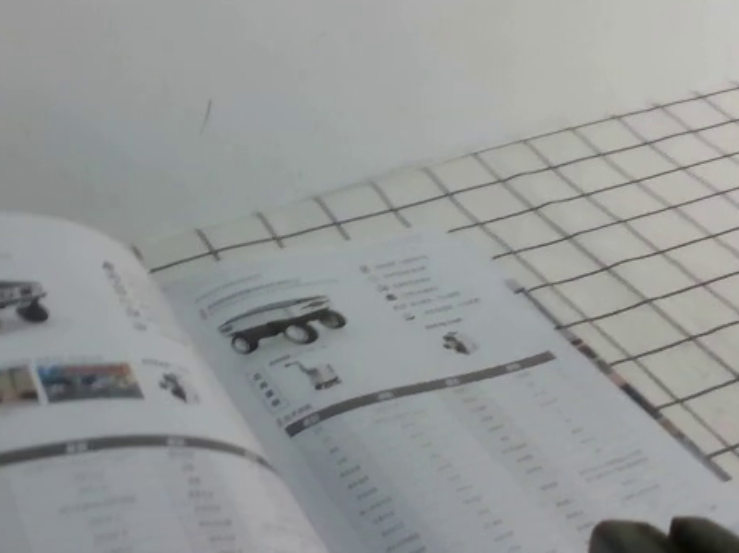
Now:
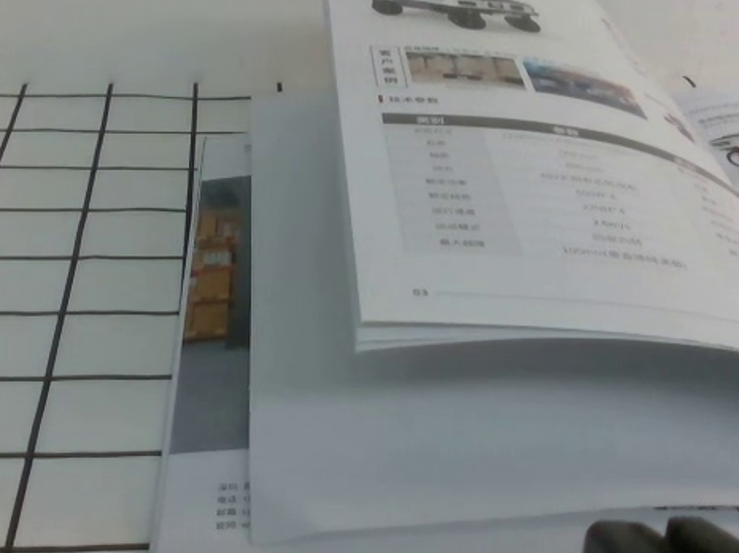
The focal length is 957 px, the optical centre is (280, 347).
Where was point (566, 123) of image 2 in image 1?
[76, 436]
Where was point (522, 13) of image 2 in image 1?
[31, 298]
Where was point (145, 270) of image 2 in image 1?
out of view
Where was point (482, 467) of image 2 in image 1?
out of view
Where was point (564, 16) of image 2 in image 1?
[69, 284]
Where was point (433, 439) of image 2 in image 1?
out of view
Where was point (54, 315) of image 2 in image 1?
out of view
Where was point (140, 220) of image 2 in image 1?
out of view
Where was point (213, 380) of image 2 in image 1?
out of view
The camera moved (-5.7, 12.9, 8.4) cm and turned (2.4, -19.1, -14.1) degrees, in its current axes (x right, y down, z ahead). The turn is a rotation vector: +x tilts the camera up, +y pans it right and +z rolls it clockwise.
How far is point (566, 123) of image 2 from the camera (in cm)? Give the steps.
Match in image 1: (76, 436)
Lens distortion: small
With the camera's turn undone = (76, 436) rotated by (-2.4, 19.1, 14.1) degrees = (375, 462)
Shift in y = 462 - 123 = 339 px
Pixels from centre = 462 - 347 = 115 px
Depth = (focal length * move down - pixels from centre * move ahead) / shift = (957 * 12.9 - 115 * 8.4) / 339 = (12345.3 - 966) / 339 = 11379.3 / 339 = 33.6 cm
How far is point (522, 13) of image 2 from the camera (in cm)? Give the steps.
Match in image 1: (31, 298)
Lens distortion: small
With the camera's turn undone = (31, 298) rotated by (-2.4, 19.1, 14.1) degrees = (367, 320)
Shift in y = 320 - 13 = 307 px
Pixels from centre = 320 - 347 = -27 px
Depth = (focal length * move down - pixels from centre * move ahead) / shift = (957 * 12.9 - (-27) * 8.4) / 307 = (12345.3 - (-226.8)) / 307 = 12572.1 / 307 = 41.0 cm
